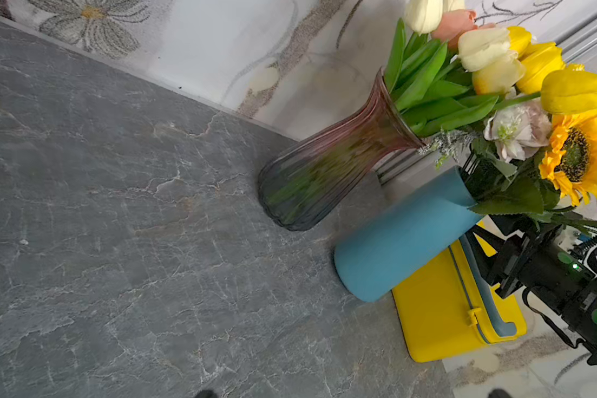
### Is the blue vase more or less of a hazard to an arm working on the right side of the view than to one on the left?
More.

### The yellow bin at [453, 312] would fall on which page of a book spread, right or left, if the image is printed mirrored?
Left.

